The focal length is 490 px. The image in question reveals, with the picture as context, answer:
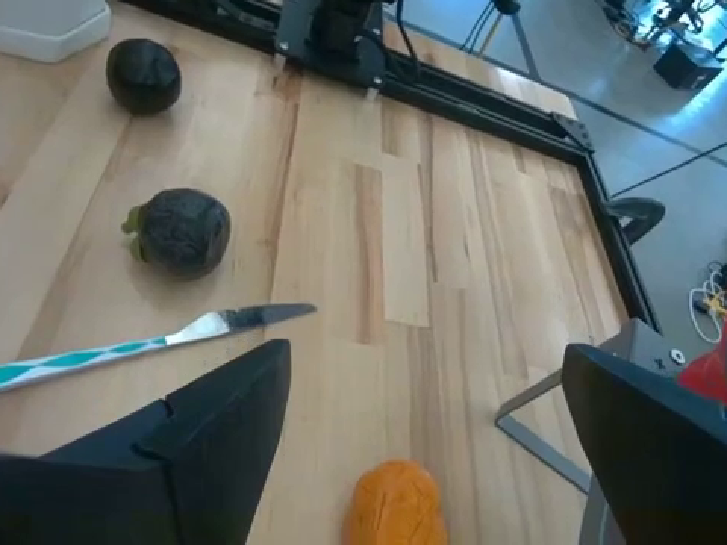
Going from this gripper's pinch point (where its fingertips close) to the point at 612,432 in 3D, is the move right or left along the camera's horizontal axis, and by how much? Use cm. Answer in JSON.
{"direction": "right", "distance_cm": 2.7}

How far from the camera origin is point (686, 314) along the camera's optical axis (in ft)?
6.82

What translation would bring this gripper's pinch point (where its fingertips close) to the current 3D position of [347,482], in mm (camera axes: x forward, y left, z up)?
(210, 27, -117)

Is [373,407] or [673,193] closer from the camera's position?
[373,407]

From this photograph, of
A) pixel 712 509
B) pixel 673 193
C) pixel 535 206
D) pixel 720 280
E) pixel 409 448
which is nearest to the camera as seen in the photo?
pixel 712 509

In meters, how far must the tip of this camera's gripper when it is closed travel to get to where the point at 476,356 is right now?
0.32

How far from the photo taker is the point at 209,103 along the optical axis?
1.534ft

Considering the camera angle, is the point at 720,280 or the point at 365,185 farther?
the point at 720,280

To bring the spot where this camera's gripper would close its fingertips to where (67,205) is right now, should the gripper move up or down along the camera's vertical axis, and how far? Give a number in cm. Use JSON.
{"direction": "up", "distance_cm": 6.7}

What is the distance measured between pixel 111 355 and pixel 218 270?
0.316ft

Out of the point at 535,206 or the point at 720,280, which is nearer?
the point at 535,206

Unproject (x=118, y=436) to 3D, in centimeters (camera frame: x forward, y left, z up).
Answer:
(6.5, 3.1, -2.1)

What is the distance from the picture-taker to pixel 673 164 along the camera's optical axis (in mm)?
2922

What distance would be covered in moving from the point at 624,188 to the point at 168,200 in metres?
2.69

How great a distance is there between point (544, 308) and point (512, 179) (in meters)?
0.18

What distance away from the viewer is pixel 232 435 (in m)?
0.08

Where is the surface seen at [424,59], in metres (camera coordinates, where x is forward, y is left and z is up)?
(0.665, -0.084, 0.289)

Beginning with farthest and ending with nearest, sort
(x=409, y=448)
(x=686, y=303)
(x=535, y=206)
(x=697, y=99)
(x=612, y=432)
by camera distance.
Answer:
(x=697, y=99) > (x=686, y=303) > (x=535, y=206) > (x=409, y=448) > (x=612, y=432)

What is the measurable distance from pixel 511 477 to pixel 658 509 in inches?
12.60

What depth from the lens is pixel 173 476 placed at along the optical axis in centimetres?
6.1

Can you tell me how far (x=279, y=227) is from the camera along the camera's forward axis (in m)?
0.42

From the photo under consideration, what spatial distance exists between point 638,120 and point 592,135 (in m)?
0.64

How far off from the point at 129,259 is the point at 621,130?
3.21 meters

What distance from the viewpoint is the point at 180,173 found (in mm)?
410

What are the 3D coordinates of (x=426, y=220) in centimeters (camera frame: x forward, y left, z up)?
(48.8, -6.3, 5.2)

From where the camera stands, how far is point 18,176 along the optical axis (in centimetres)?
35.7

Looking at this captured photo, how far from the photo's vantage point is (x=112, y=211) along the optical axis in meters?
0.37
